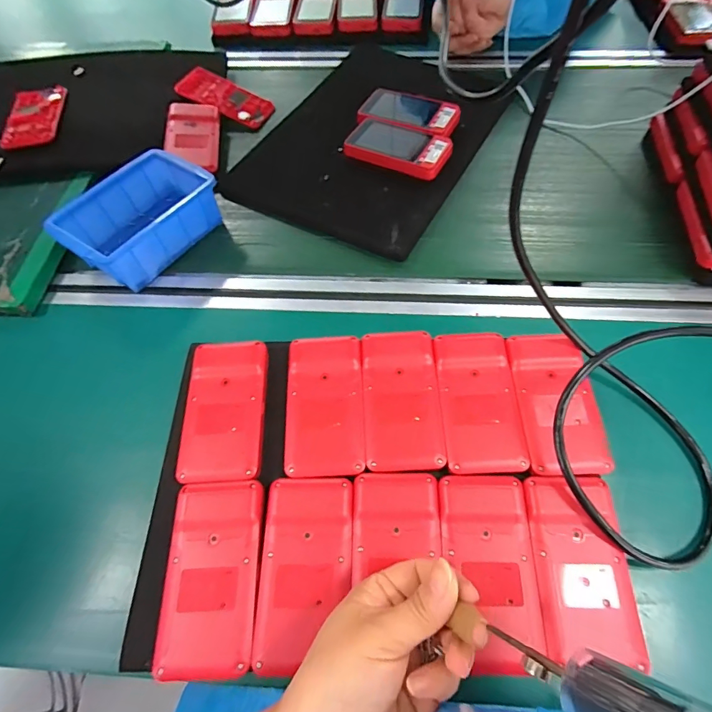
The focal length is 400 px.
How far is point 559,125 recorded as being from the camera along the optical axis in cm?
55.4

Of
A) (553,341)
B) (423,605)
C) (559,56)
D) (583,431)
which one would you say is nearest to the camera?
(559,56)

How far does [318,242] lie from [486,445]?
0.936ft

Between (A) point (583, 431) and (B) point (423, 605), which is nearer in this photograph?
(B) point (423, 605)

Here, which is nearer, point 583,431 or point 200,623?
point 200,623

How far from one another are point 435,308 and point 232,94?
0.444 meters

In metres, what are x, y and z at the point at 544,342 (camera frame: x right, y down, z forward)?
(0.163, -0.010, 0.342)

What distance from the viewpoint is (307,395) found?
1.098 ft

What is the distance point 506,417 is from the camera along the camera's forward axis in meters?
0.315

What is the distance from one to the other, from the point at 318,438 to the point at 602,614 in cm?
22.6

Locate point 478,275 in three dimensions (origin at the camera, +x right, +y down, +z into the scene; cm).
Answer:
(13.0, -8.3, 42.2)

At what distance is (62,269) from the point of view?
0.455 meters

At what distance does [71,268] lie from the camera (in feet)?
1.517

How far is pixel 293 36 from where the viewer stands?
67.0cm

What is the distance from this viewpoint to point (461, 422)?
316 millimetres

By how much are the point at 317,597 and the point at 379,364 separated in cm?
17.9

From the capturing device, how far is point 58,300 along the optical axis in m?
0.440

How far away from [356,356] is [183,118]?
1.399 ft

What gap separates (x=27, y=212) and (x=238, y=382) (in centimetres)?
37.2

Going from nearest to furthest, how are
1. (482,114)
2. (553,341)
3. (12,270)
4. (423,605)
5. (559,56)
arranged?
1. (559,56)
2. (423,605)
3. (553,341)
4. (12,270)
5. (482,114)

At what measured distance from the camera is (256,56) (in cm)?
65.3

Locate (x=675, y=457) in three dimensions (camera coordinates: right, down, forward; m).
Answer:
(0.262, 0.084, 0.317)

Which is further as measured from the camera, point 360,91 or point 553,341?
point 360,91
